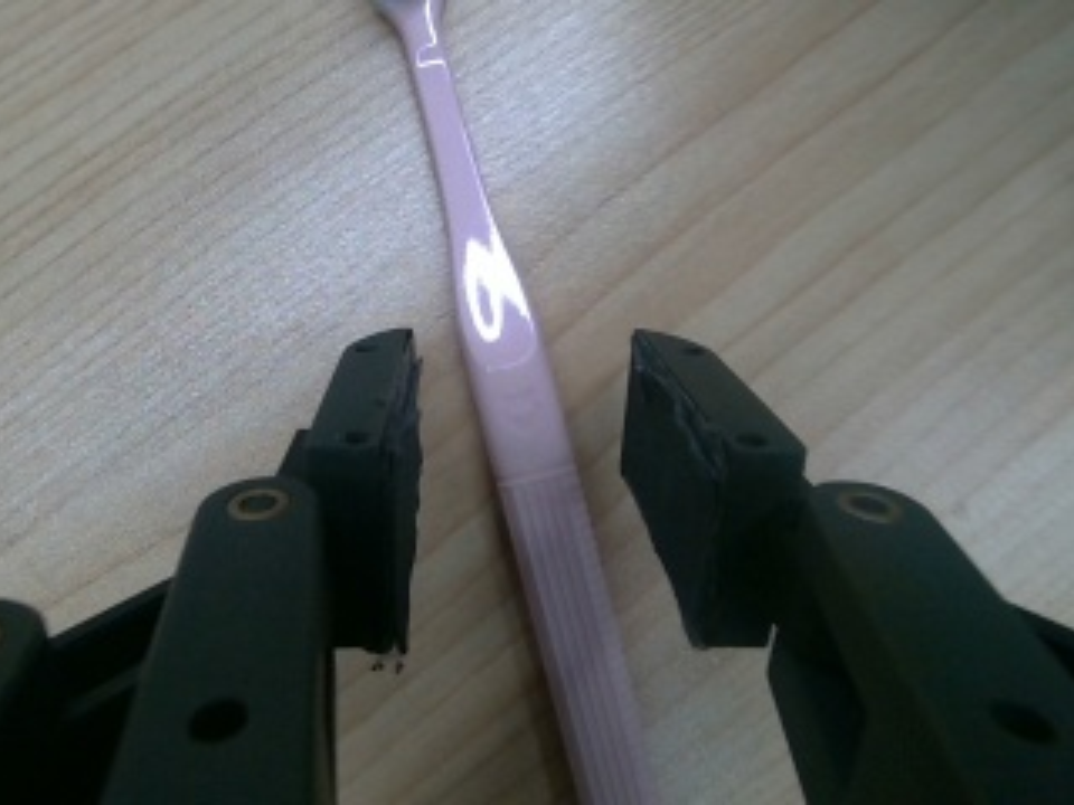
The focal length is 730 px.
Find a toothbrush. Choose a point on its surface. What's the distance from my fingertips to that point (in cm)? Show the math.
Where the fingertips would meet: at (541, 415), depth ≈ 11.2 cm
Toothbrush: at (508, 367), depth ≈ 11.4 cm
Forward = object depth - fingertip depth = 11.4 - 11.2 = 0.2 cm
Right of the fingertips ≈ -0.5 cm
Down from the fingertips ≈ -0.8 cm
Straight-line distance = √(forward² + right² + down²) = √(0.2² + (-0.5)² + (-0.8)²) = 1.0 cm
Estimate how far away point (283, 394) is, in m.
0.116
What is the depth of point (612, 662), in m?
0.117
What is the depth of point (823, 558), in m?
0.067
